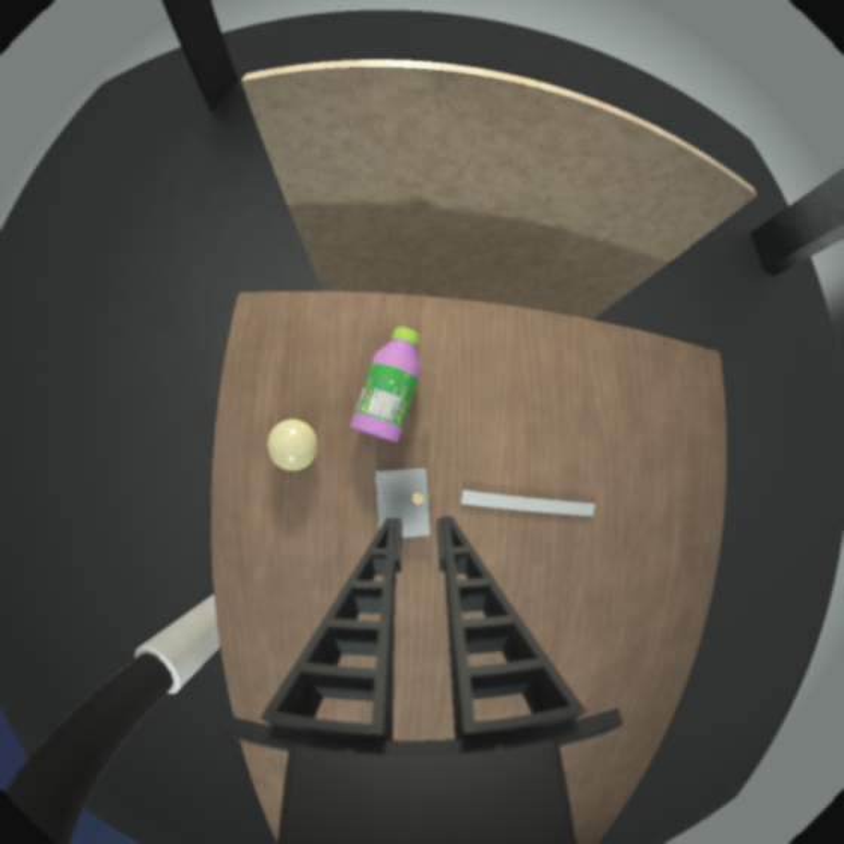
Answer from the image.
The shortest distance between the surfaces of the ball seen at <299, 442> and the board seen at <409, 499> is 7.0 centimeters.
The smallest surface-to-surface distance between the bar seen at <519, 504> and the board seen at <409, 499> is 4.0 centimeters.
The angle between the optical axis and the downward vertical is 7 deg.
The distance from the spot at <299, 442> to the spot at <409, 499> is 13.6 centimeters.
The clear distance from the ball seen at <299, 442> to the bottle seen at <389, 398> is 4.1 centimeters.
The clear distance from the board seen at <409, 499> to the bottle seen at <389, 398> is 3.2 centimeters.
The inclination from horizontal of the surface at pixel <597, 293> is 90 deg.
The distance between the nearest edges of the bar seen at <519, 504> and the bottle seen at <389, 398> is 9.7 centimeters.
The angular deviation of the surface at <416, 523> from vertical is 90 deg.
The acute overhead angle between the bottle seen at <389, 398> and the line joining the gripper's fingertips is 72 deg.
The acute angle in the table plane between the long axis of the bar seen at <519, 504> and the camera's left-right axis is 8 deg.
